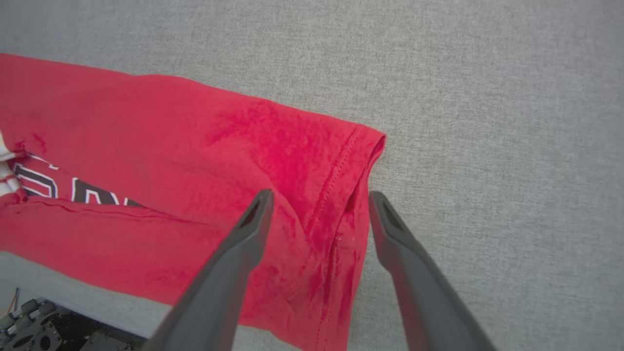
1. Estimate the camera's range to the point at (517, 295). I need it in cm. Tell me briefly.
Looks like 13.7 centimeters.
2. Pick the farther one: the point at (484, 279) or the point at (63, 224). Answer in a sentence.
The point at (63, 224) lies farther out.
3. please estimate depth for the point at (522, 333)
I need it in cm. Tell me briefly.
Close to 13.4 centimeters.
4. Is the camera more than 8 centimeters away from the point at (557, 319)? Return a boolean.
True
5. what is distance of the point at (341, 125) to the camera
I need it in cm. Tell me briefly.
About 14.6 centimeters.
